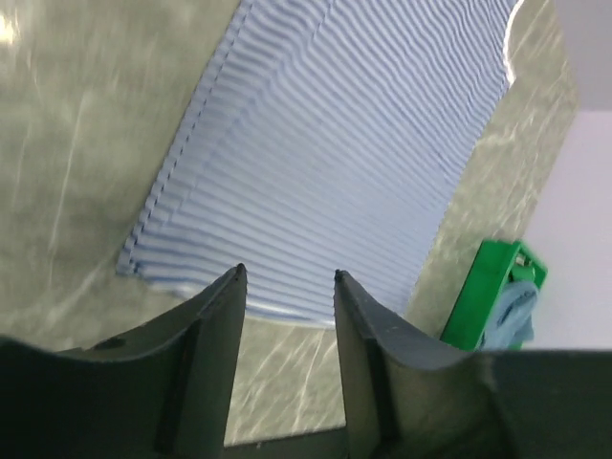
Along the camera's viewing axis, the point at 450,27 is 41.9 cm out.
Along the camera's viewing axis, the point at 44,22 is 19.6 cm out.
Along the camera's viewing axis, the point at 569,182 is 79.1 cm out.
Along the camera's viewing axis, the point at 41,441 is 3.9 cm out.
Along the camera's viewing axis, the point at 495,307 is 64.9 cm out.
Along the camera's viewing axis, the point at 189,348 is 7.8 cm out.
